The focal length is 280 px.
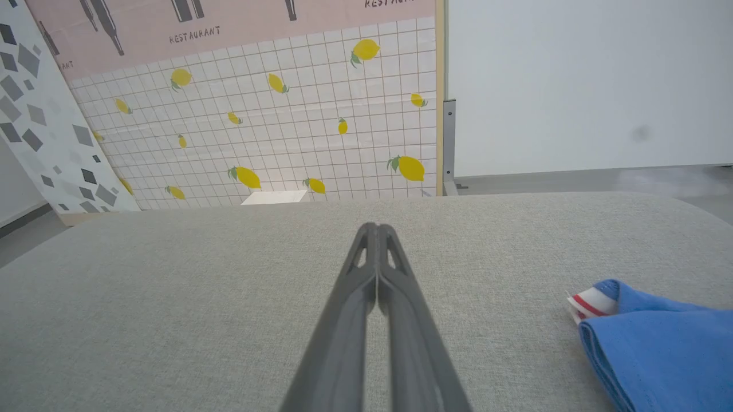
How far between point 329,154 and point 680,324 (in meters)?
0.870

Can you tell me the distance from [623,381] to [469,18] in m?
0.969

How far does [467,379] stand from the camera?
19.0cm

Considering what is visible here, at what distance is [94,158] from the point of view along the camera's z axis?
1094 mm

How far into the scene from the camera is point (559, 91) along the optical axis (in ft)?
2.946

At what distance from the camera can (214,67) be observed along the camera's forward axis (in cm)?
84.5

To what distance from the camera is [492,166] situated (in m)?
1.057

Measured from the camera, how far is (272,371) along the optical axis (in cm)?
21.2

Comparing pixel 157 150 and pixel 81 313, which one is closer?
pixel 81 313

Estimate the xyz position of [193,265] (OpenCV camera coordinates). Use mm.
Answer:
(-209, 73, 338)

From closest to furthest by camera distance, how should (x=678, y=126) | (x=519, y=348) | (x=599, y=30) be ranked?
(x=519, y=348)
(x=599, y=30)
(x=678, y=126)

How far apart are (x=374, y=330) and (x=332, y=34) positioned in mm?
784

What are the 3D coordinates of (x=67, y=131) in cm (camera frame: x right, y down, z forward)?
(-115.9, -28.8, 104.0)

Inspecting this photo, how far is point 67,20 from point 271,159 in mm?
760

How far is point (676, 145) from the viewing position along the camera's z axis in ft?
3.027

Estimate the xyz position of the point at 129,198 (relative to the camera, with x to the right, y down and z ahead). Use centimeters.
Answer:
(-102.1, -2.9, 118.8)

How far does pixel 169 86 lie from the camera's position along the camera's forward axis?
2.932 ft

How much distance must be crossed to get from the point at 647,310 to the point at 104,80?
1.388 meters

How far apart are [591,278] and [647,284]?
4.4 cm

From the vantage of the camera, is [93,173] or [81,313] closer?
[81,313]

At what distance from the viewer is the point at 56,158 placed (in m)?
1.129

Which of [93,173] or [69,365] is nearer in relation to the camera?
[69,365]

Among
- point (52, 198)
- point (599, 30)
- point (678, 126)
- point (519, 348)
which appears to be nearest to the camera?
point (519, 348)
